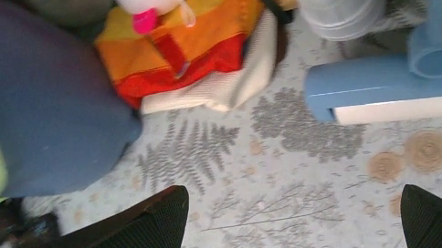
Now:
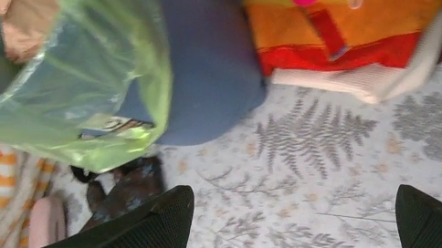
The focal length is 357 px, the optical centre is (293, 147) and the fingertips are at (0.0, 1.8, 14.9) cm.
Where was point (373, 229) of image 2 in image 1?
[251, 233]
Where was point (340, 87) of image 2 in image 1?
[191, 101]
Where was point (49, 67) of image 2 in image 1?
out of view
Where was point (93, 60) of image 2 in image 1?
out of view
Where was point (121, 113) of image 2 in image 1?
out of view
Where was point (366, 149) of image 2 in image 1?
[234, 157]
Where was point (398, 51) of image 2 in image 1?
[228, 55]
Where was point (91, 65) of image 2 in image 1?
out of view
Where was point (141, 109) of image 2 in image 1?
out of view
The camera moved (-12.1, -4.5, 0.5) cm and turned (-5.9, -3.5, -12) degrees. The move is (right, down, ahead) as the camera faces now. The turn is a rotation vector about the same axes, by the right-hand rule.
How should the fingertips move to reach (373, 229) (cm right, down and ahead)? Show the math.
Same point in image 1: (251, 233)
Lens distortion: small
Corrected for the turn = (251, 233) rotated by (5.9, 3.5, 12) degrees = (261, 187)
Disparity in x = 261 - 373 = -112 px
Pixels from centre = 261 - 293 = -32 px
Depth = (focal length * move right - pixels from centre * move ahead) / disparity = (357 * (-12.1) - (-32) * 0.5) / (-112) = (-4319.7 - (-16)) / (-112) = -4303.7 / (-112) = 38.4 cm
Right of the camera = (x - centre x) * depth / focal length = (373 - 293) * 38.4 / 357 = 8.6 cm
Down from the camera = (y - centre y) * depth / focal length = (229 - 147) * 38.4 / 357 = 8.8 cm
Offset = (right, down, depth) - fingertips = (8.6, 8.8, 38.4) - (0.0, 1.8, 14.9) = (8.6, 7.0, 23.5) cm
Between the fingers? no
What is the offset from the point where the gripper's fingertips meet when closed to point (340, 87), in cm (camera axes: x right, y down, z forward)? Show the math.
Same point in image 1: (191, 101)
Lens distortion: small
Corrected for the turn = (191, 101) rotated by (5.9, 3.5, 12) degrees = (228, 46)
Disparity in x = 228 - 340 = -112 px
Pixels from centre = 228 - 293 = -65 px
Depth = (focal length * move right - pixels from centre * move ahead) / disparity = (357 * (-12.1) - (-65) * 0.5) / (-112) = (-4319.7 - (-32.5)) / (-112) = -4287.2 / (-112) = 38.3 cm
Right of the camera = (x - centre x) * depth / focal length = (340 - 293) * 38.3 / 357 = 5.0 cm
Down from the camera = (y - centre y) * depth / focal length = (87 - 147) * 38.3 / 357 = -6.4 cm
Offset = (right, down, depth) - fingertips = (5.0, -6.4, 38.3) - (0.0, 1.8, 14.9) = (5.0, -8.2, 23.4) cm
Between the fingers? no
